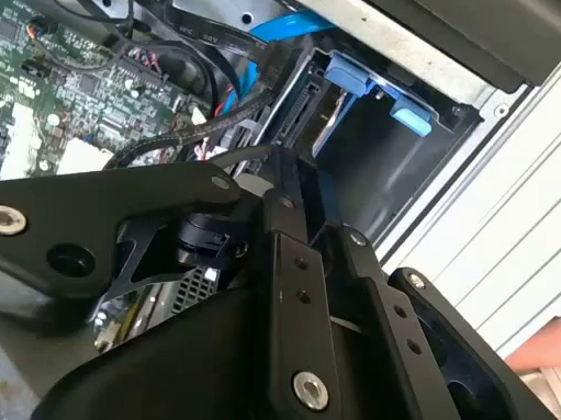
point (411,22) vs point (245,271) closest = Point (245,271).
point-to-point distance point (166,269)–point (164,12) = 4 inches.
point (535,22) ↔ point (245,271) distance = 5 inches.
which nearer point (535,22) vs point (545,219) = Point (535,22).
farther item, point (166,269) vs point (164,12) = Point (164,12).
